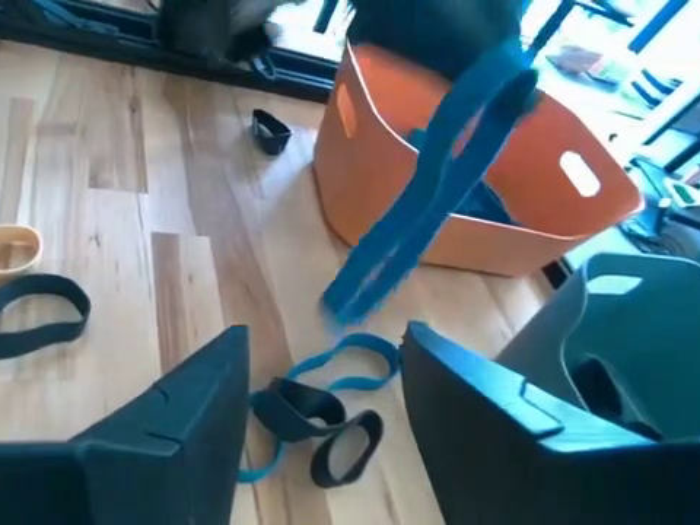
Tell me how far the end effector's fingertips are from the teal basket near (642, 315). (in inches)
16.0 in.
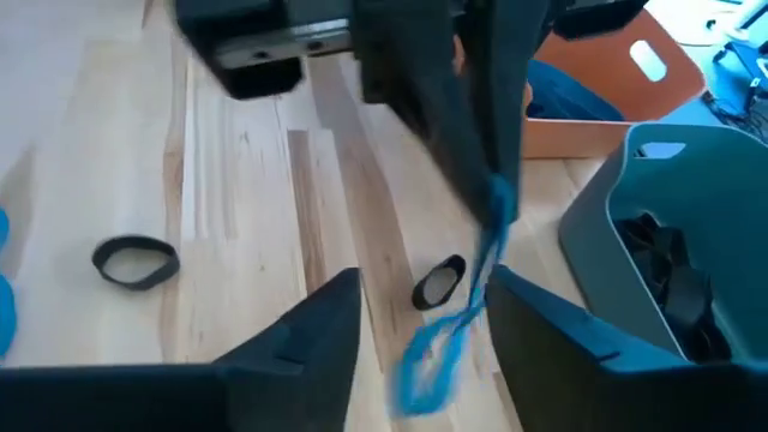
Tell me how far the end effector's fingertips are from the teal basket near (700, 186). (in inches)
16.5 in.
